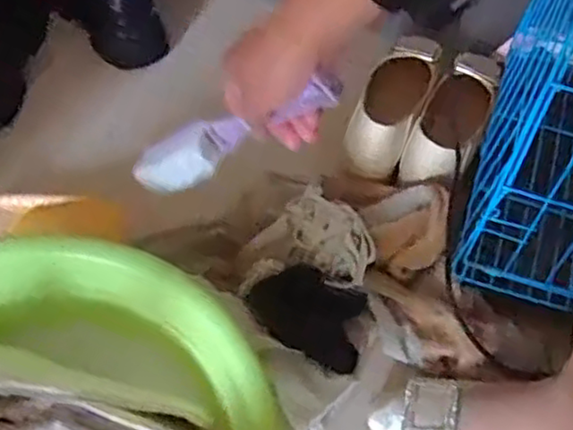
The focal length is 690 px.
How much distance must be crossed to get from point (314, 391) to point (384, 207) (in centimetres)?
19.0

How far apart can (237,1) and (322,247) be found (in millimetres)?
470

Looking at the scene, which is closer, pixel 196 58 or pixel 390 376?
pixel 390 376

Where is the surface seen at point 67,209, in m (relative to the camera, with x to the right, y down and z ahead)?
(-0.225, -0.006, 0.718)

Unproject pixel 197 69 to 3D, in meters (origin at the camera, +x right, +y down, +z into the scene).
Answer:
(-0.129, -0.212, 1.007)

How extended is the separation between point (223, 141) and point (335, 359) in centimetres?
22.9

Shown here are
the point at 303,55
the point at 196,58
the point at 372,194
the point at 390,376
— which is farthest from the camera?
the point at 196,58

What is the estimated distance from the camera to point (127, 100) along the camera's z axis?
0.993 m

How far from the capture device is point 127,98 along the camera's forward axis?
0.993 meters

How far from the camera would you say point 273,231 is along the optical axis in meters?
0.673

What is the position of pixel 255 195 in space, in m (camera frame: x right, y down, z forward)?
(-0.035, -0.022, 0.776)

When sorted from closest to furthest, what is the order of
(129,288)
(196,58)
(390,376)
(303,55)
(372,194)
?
(303,55)
(129,288)
(390,376)
(372,194)
(196,58)

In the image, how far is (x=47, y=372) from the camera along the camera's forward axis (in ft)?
1.769

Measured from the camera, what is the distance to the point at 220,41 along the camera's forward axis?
99.9 cm

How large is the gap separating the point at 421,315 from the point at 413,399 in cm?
8.3

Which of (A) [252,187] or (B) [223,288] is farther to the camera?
(A) [252,187]

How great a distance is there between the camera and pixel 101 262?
0.540 meters

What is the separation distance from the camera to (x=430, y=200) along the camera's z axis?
0.667 meters

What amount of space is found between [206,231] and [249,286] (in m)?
0.098

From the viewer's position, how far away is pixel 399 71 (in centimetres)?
78.7

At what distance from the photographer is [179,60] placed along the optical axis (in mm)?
999

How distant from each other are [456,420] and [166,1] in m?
0.699

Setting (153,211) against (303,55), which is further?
(153,211)
